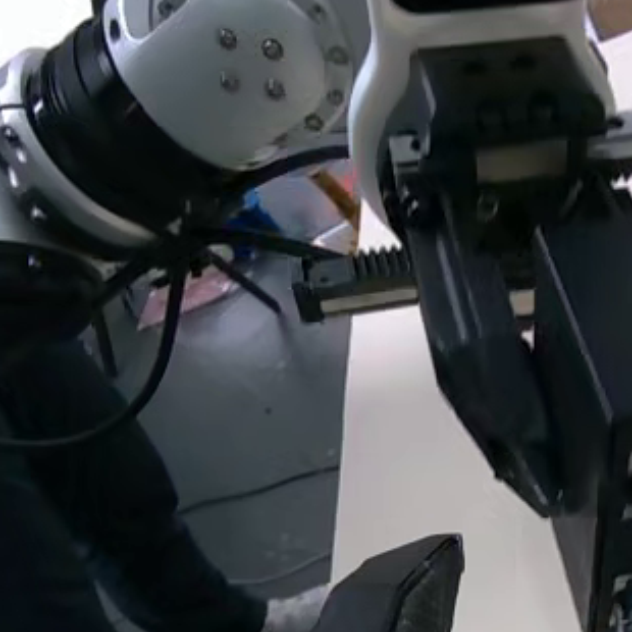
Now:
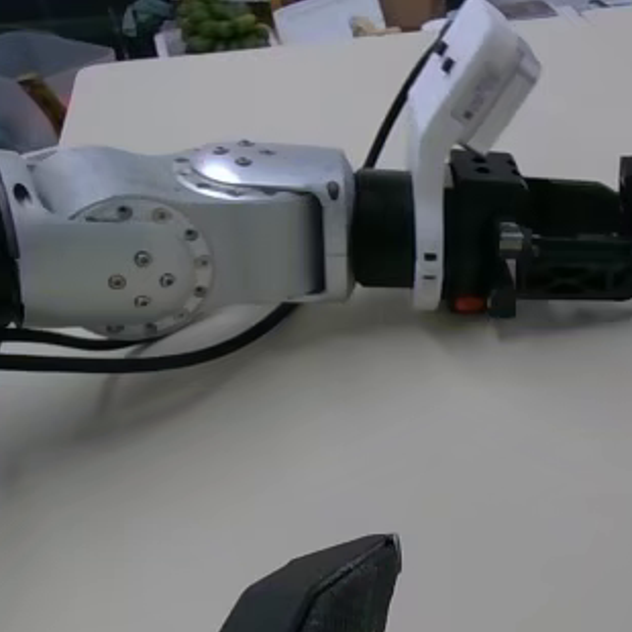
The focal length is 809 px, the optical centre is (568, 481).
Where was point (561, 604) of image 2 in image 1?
out of view
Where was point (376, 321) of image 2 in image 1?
out of view
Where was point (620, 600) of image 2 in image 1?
out of view
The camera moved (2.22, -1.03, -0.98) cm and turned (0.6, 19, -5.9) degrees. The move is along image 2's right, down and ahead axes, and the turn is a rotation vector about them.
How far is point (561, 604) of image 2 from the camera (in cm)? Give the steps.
Match in image 1: out of view, so can't triangulate
Depth ≈ 25.1 cm
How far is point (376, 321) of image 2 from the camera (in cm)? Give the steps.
Match in image 1: out of view, so can't triangulate
Depth ≈ 35.3 cm
